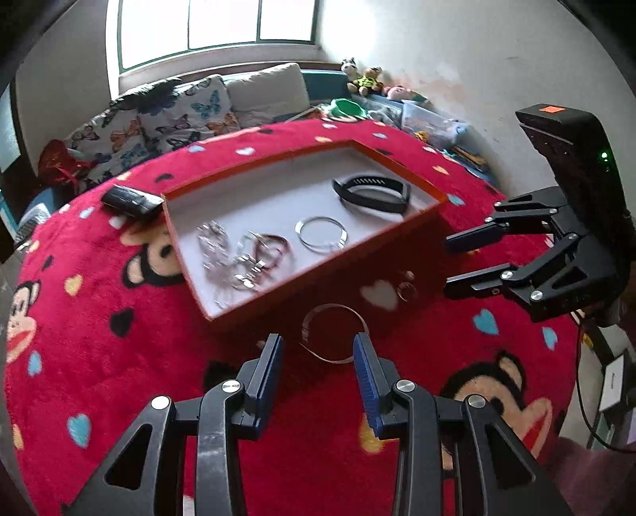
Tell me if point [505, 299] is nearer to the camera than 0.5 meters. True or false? True
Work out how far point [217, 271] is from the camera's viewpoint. 20.7 centimeters
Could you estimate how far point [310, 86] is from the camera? 152.1 centimeters
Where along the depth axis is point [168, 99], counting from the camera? 99.8 centimeters
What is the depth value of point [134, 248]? 22.3 centimeters
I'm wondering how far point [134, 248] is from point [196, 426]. 24.9 centimeters
